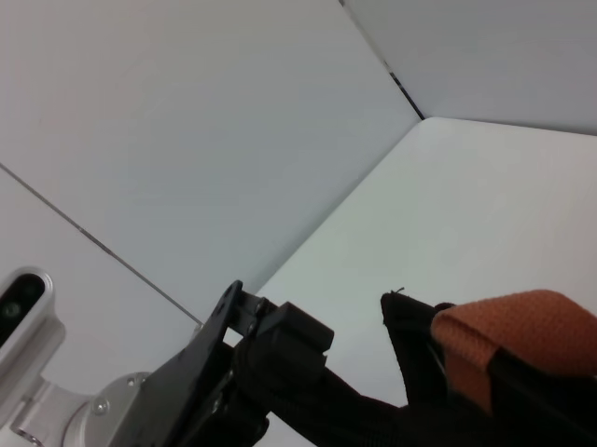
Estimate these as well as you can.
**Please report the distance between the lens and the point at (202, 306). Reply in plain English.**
The depth is 27.8 inches.

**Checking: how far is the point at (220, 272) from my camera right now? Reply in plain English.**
Roughly 27.7 inches from the viewpoint.

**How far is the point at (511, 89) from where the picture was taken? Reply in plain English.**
I'd estimate 21.9 inches.

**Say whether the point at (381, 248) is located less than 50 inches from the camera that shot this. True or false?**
True.

